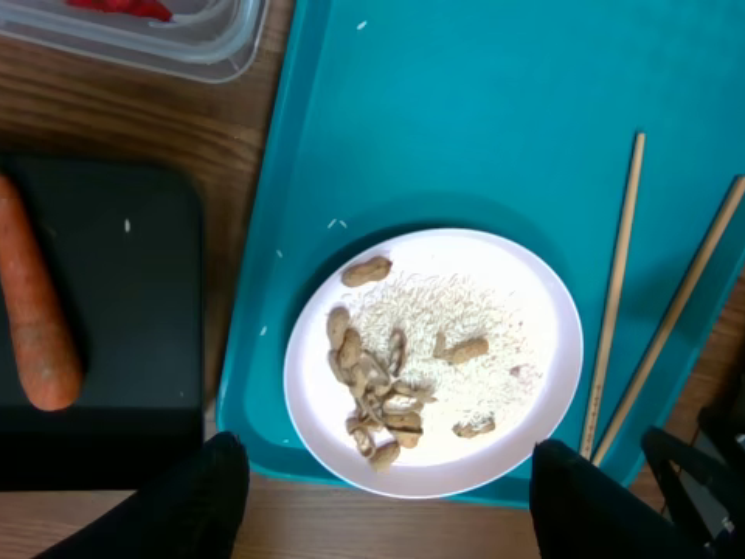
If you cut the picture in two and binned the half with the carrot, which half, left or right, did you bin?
left
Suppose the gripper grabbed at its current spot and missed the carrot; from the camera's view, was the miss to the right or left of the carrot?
right
